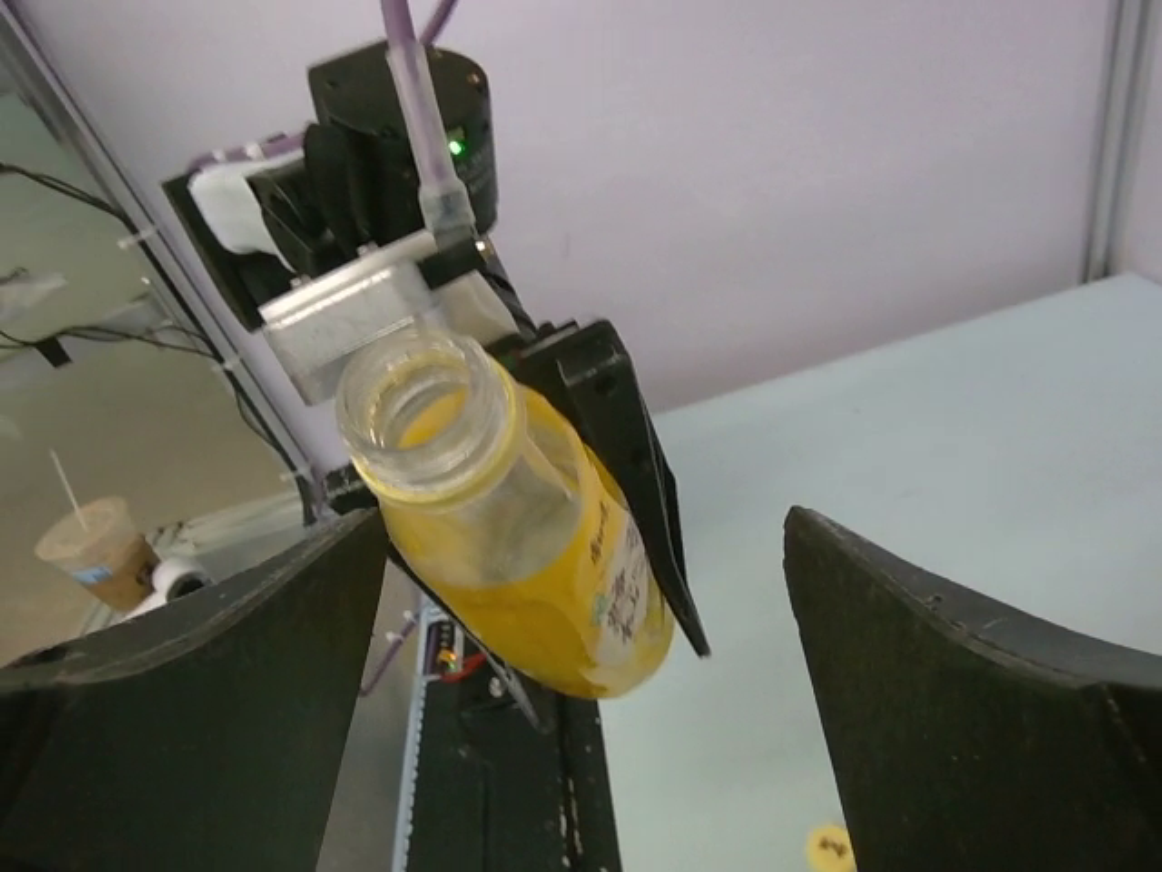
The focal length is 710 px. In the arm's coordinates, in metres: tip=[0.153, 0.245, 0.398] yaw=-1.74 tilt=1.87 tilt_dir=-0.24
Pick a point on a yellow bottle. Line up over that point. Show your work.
Yellow bottle: at (527, 564)
Where the gripper would land: below the picture
Error right in the picture ≈ -0.015 m
Error up in the picture ≈ 0.000 m
Picture right, in the arm's axes = (cos(yaw), sin(yaw)) = (cos(-1.74), sin(-1.74)) = (-0.168, -0.986)
Picture up, in the arm's axes = (-sin(yaw), cos(yaw)) = (0.986, -0.168)
Move = error right × picture right + error up × picture up = -0.015 × (-0.168, -0.986) + 0.000 × (0.986, -0.168) = (0.003, 0.015) m
New position = tip + move = (0.153, 0.245) + (0.003, 0.015) = (0.156, 0.260) m
Length of the move = √(0.003² + 0.015²) = 0.015 m
Already lined up (within 0.02 m)? 0.015 < 0.02, so yes
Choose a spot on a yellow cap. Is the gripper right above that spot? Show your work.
Yellow cap: at (827, 845)
Where the gripper would land: below the picture
Error right in the picture ≈ 0.053 m
Error up in the picture ≈ 0.111 m
Picture right, in the arm's axes = (cos(yaw), sin(yaw)) = (cos(-1.74), sin(-1.74)) = (-0.168, -0.986)
Picture up, in the arm's axes = (-sin(yaw), cos(yaw)) = (0.986, -0.168)
Move = error right × picture right + error up × picture up = 0.053 × (-0.168, -0.986) + 0.111 × (0.986, -0.168) = (0.101, -0.071) m
New position = tip + move = (0.153, 0.245) + (0.101, -0.071) = (0.254, 0.174) m
Length of the move = √(0.101² + (-0.071)²) = 0.123 m
Lined up (within 0.02 m)? 0.123 ≥ 0.02, so no
